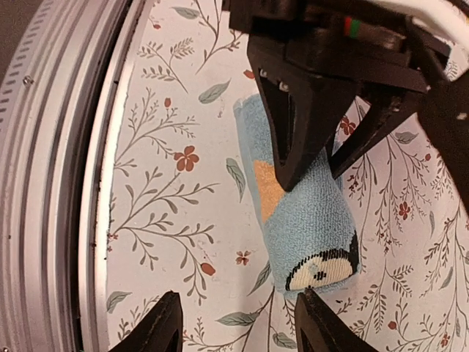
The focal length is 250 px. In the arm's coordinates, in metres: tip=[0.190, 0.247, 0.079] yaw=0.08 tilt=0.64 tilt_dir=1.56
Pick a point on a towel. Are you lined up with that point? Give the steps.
Towel: at (306, 224)
Going straight down, the gripper lands at: (232, 270)
Error right in the image ~ 0.037 m
Error up in the image ~ 0.031 m
Image right, in the arm's axes = (cos(yaw), sin(yaw)) = (cos(0.08), sin(0.08)) = (0.997, 0.080)
Image up, in the arm's axes = (-sin(yaw), cos(yaw)) = (-0.080, 0.997)
Move = error right * image right + error up * image up = 0.037 * (0.997, 0.080) + 0.031 * (-0.080, 0.997) = (0.034, 0.034) m
Goal = tip + move = (0.190, 0.247) + (0.034, 0.034) = (0.224, 0.281) m
Distance to move = sqrt(0.034**2 + 0.034**2) = 0.048 m
Lined up (within 0.02 m)? 0.048 >= 0.02, so no
